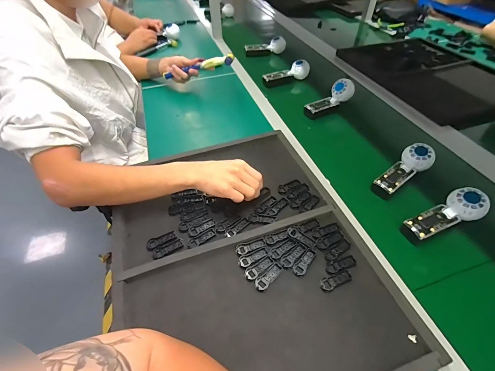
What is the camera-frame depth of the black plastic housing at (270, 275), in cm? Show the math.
Opposite edges: (256, 288), (280, 265)
Physical size across the view ≈ 5.5 cm
Size in the image = √((280 - 256)² + (288 - 265)²) = 33 px
Focal length ≈ 260 px
Depth = focal length · physical size / size in the image = 260 · 5.5 / 33 = 43.3 cm
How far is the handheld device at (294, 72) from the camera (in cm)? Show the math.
Opposite edges: (265, 85), (309, 65)
Physical size across the view ≈ 17.4 cm
Size in the image = √((309 - 265)² + (85 - 65)²) = 48 px
Depth = focal length · physical size / size in the image = 260 · 17.4 / 48 = 94.2 cm
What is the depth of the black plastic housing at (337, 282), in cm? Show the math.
Opposite edges: (320, 287), (351, 275)
Physical size across the view ≈ 5.4 cm
Size in the image = √((351 - 320)² + (287 - 275)²) = 33 px
Depth = focal length · physical size / size in the image = 260 · 5.4 / 33 = 42.5 cm
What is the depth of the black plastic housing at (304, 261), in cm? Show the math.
Opposite edges: (314, 251), (295, 274)
Physical size across the view ≈ 5.2 cm
Size in the image = √((314 - 295)² + (274 - 251)²) = 30 px
Depth = focal length · physical size / size in the image = 260 · 5.2 / 30 = 45.1 cm
